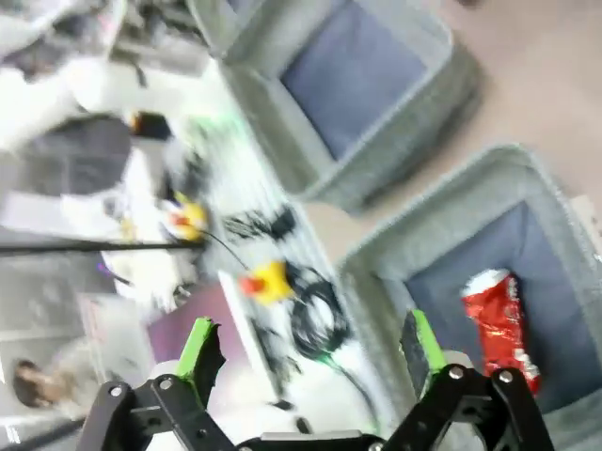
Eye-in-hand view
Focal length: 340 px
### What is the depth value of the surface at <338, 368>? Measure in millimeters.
588 millimeters or so.

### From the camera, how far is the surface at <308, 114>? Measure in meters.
The depth is 0.456 meters.

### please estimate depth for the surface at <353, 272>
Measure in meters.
0.349 meters, roughly.

